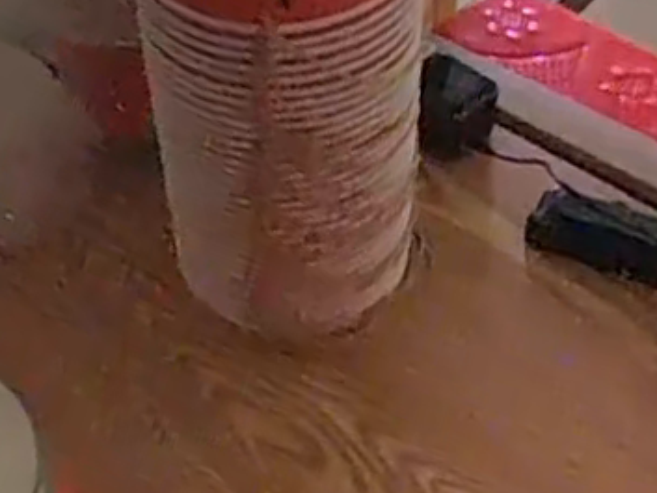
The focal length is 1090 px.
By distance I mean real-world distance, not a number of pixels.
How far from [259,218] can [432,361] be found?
159mm

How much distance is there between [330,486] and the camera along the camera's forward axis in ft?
2.17

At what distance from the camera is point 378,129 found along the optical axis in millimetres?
618

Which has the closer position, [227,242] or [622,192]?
[227,242]

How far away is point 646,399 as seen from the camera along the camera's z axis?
70.7 centimetres

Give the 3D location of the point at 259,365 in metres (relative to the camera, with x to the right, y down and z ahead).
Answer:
(-0.046, 0.078, 0.721)

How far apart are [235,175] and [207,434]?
0.575 ft

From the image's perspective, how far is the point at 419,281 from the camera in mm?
755

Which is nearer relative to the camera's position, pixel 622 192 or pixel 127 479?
pixel 127 479

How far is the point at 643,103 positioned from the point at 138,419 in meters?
0.67

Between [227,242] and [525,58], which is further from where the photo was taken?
[525,58]

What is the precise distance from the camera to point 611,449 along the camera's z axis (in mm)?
684

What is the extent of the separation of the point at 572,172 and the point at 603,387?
175 mm

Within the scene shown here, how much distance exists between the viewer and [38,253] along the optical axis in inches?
30.65

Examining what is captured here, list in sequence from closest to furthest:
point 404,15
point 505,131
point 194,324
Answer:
point 404,15 < point 194,324 < point 505,131

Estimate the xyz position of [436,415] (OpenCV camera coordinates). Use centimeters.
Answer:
(6.7, 10.5, 69.7)

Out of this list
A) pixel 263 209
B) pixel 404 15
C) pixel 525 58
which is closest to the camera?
pixel 404 15

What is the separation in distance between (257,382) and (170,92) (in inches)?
8.29

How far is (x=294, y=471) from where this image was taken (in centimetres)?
66.8

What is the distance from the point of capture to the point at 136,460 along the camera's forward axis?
684 mm

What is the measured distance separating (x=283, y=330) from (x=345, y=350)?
0.04 meters

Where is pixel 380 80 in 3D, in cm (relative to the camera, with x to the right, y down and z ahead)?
(2.8, -9.0, 59.2)

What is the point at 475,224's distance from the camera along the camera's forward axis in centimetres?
77.7
